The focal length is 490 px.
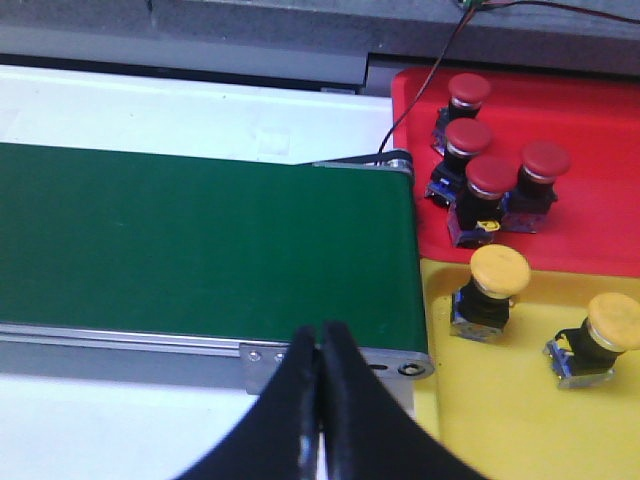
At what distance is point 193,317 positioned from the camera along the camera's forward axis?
0.29m

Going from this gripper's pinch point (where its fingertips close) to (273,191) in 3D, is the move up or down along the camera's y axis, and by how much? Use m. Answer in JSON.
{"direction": "up", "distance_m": 0.059}

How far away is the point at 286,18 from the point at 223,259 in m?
0.28

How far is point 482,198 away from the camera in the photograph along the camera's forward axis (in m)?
0.38

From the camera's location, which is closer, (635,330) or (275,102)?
(635,330)

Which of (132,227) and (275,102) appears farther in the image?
(275,102)

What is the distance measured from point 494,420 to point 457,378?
0.114 feet

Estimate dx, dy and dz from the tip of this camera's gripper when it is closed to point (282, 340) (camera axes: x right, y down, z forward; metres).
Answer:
(-0.023, 0.033, 0.170)

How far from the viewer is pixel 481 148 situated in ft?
1.29

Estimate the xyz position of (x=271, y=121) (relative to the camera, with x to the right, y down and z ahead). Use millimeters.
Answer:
(-48, -113, 522)

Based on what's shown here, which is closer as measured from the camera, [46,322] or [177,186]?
[46,322]

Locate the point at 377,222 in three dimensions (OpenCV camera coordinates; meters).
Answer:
(0.043, -0.004, 0.348)

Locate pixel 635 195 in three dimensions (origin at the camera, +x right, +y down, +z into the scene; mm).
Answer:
(306, -32, 478)

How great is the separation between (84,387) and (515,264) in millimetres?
296

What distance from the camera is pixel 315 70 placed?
0.54m

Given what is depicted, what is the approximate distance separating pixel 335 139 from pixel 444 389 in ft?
0.89

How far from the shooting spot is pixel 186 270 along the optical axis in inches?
12.37

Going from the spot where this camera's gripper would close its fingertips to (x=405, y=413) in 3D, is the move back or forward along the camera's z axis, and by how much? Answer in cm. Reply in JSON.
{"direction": "back", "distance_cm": 4.0}

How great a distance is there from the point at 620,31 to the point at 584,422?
366mm

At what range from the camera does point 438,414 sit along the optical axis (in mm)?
319

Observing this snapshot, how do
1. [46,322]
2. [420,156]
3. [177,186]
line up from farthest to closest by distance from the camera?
[420,156] → [177,186] → [46,322]

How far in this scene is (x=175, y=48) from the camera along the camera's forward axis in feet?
1.74

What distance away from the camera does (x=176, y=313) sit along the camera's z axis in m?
0.29

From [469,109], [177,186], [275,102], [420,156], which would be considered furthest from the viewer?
[275,102]

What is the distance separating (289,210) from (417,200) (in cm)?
15.4

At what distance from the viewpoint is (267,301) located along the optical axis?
30.3 cm

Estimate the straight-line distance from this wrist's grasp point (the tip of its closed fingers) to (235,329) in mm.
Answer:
182
